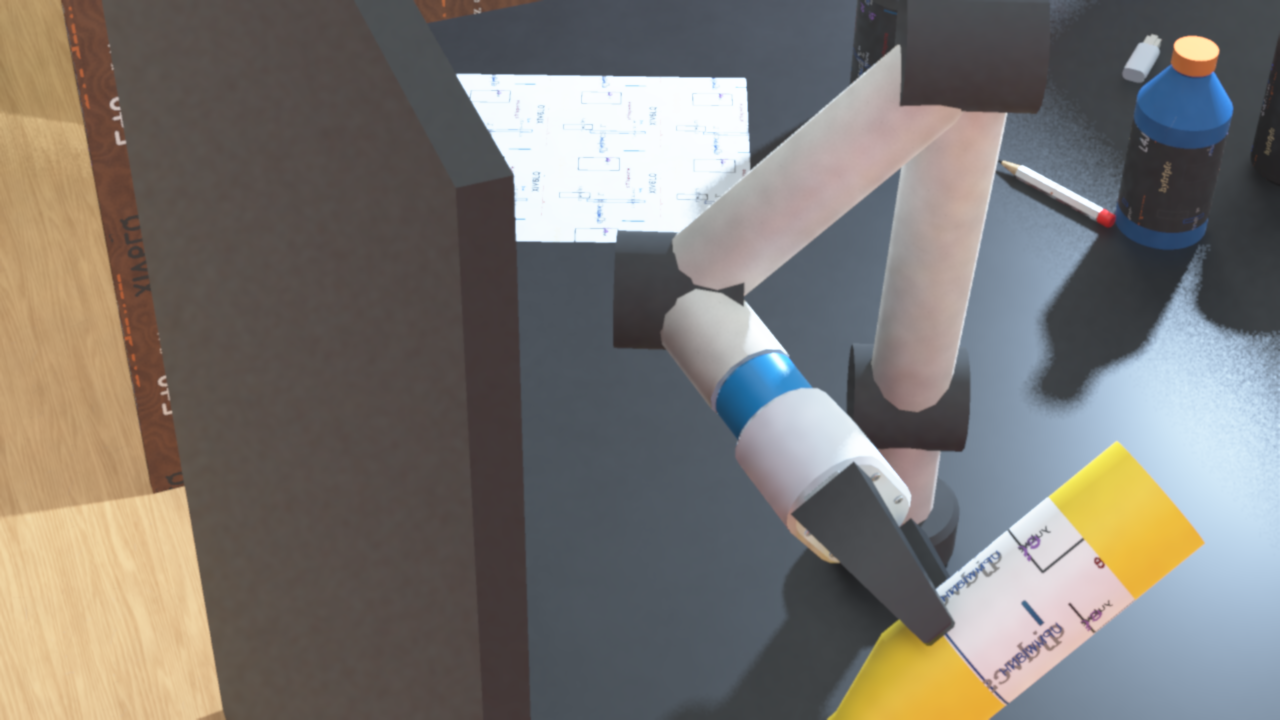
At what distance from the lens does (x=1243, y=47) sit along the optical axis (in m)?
1.801

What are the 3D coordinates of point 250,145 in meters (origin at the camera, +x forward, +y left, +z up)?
(1.134, 0.198, 0.109)

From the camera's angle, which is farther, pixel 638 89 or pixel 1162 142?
pixel 638 89

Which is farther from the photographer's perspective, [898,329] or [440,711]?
[898,329]

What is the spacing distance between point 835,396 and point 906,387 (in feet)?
0.745

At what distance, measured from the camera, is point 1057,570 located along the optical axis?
0.983 m

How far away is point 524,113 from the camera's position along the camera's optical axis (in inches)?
67.65

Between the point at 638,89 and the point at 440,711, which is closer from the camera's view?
the point at 440,711

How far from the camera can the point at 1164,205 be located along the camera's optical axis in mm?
1578

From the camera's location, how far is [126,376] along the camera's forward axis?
2633 millimetres

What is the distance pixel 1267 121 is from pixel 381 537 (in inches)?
34.53

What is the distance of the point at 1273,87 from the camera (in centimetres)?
162.0

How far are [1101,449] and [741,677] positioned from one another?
309mm

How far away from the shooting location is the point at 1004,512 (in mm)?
1400

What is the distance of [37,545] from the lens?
2425 mm

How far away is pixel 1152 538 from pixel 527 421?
0.565m

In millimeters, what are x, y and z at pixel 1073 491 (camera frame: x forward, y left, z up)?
(997, -194, -59)

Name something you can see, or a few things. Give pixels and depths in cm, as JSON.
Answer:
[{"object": "plug", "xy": [1142, 59], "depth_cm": 176.5}, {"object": "pencil", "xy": [1060, 194], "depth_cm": 163.7}]
